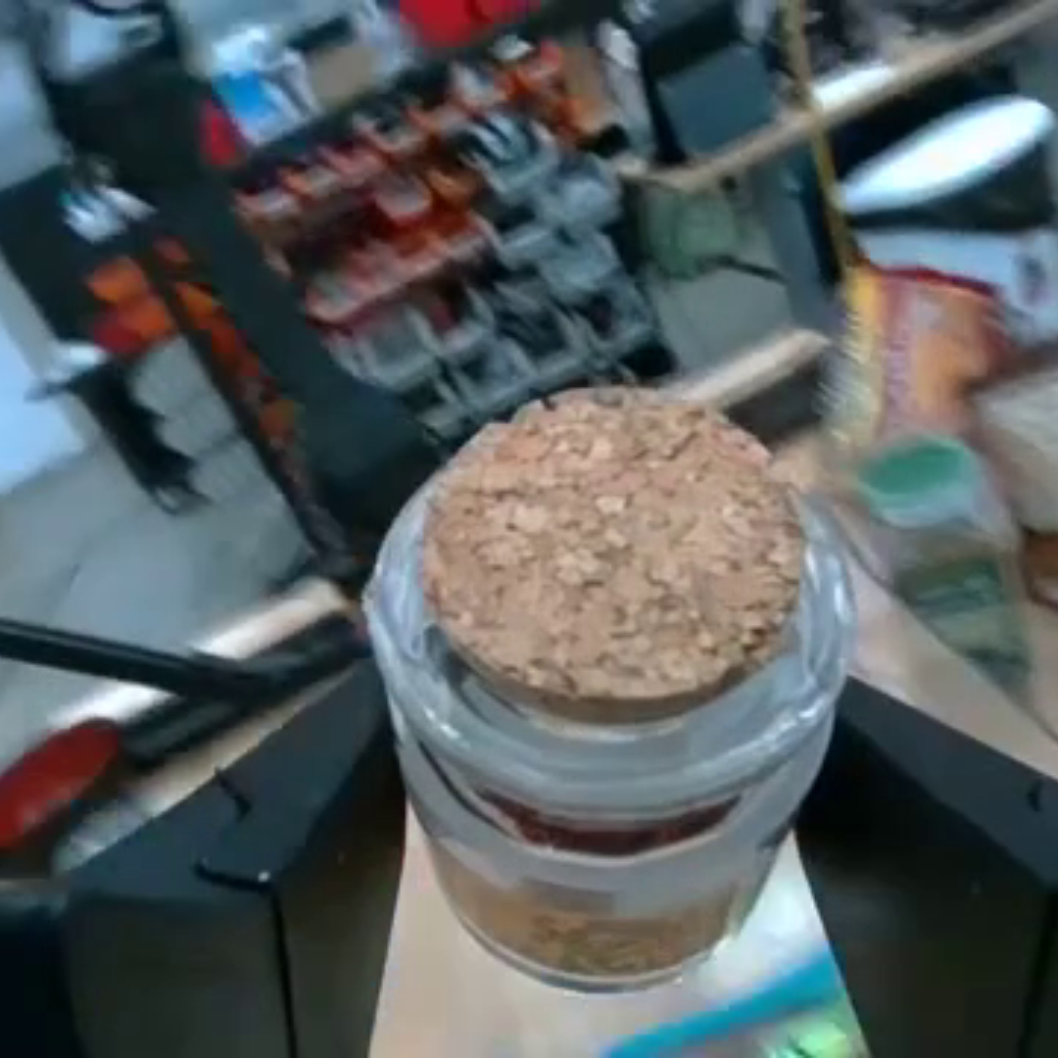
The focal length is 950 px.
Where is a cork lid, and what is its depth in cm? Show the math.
Pixel: (615, 542)
Edge pixels: (421, 556), (800, 556)
Size in pixels = 800 - 421 = 379 px
Physical size ≈ 2.9 cm
Distance = focal length * physical size / size in pixels = 950 * 2.9 / 379 = 7.3 cm
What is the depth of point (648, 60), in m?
2.08
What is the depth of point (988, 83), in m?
2.28
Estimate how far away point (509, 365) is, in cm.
228.8
